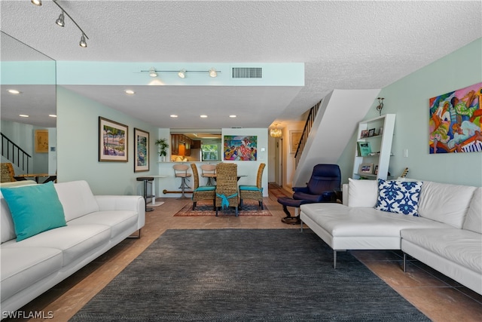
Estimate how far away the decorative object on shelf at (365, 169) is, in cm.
401.6
